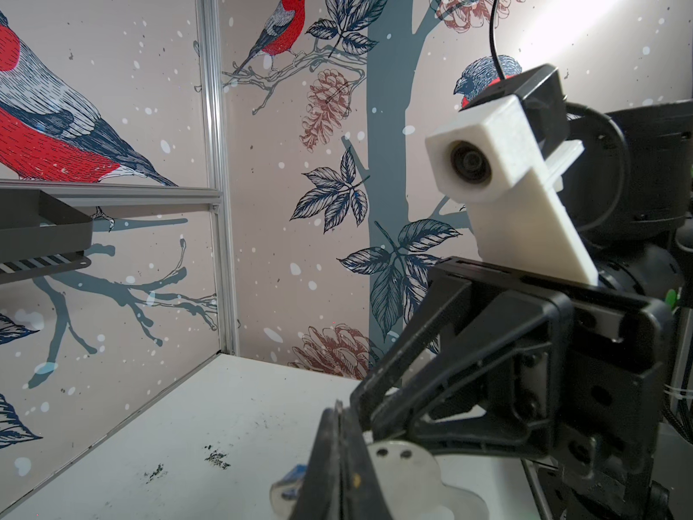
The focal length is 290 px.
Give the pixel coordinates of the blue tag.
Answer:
[294, 477]

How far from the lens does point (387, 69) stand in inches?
23.85

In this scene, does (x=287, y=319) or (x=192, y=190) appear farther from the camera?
(x=287, y=319)

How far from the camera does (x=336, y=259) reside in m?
0.73

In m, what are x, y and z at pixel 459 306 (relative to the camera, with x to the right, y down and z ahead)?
(0.054, 0.021, 0.144)

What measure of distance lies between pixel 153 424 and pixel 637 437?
69.5cm

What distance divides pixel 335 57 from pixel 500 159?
2.148ft

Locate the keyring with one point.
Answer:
(409, 468)

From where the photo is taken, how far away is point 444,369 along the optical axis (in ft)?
0.37

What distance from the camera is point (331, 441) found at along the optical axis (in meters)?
0.08

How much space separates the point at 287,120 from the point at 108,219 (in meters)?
0.42

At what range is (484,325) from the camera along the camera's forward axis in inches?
4.78

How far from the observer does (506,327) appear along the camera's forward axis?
0.380 feet

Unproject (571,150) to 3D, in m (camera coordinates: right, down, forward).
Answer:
(0.090, -0.041, 0.120)

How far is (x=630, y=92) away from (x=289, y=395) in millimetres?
846

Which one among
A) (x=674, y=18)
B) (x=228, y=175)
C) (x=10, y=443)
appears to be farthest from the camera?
(x=228, y=175)

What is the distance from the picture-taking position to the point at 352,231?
2.299ft

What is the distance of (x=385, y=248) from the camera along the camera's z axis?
0.69m

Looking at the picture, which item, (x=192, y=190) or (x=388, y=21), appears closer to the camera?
(x=388, y=21)
